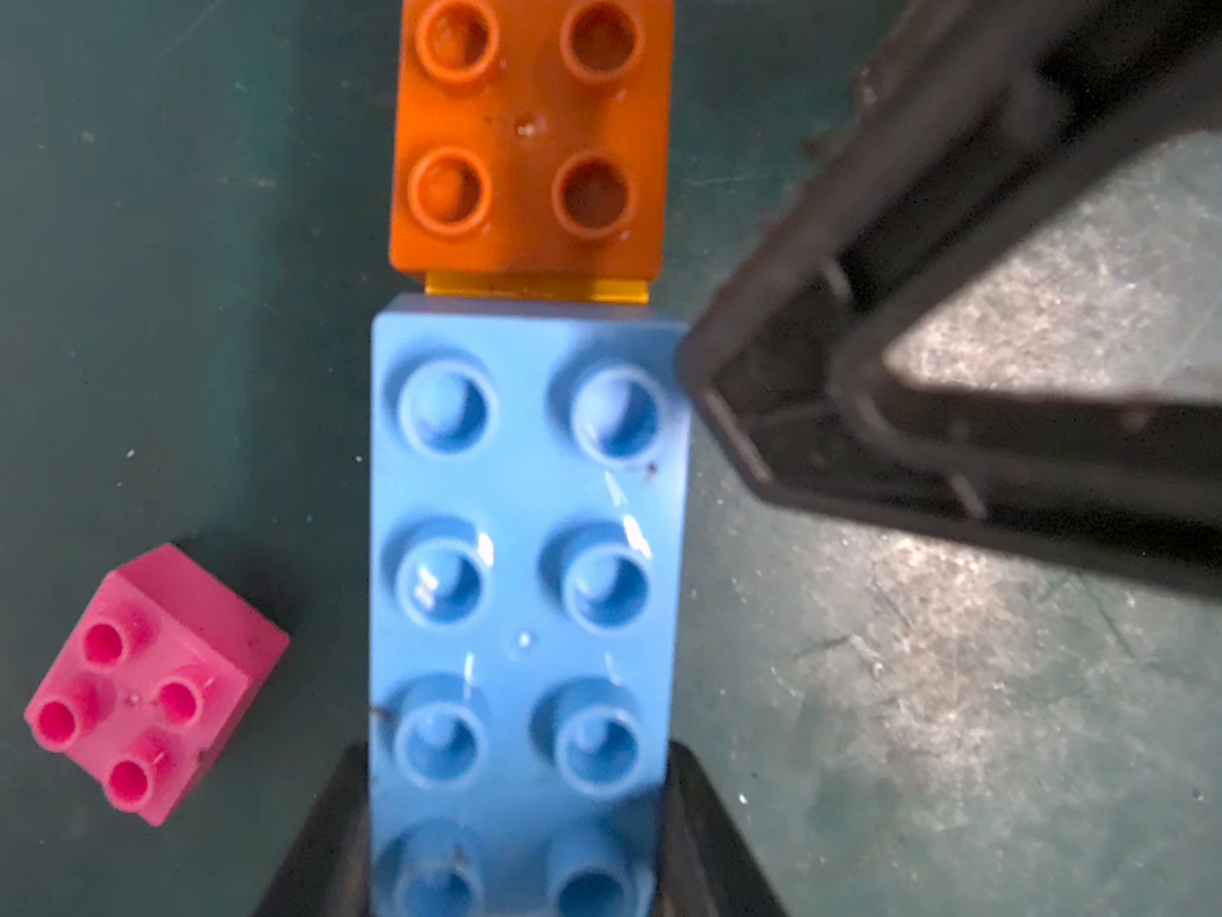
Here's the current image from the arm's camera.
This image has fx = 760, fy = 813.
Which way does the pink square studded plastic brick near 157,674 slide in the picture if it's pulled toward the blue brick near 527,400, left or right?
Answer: right
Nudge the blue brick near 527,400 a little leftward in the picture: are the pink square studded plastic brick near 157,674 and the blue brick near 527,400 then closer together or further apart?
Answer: closer together
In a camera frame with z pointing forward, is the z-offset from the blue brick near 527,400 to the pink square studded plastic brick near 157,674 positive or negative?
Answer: positive
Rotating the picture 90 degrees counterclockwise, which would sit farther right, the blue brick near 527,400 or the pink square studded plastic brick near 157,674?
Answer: the pink square studded plastic brick
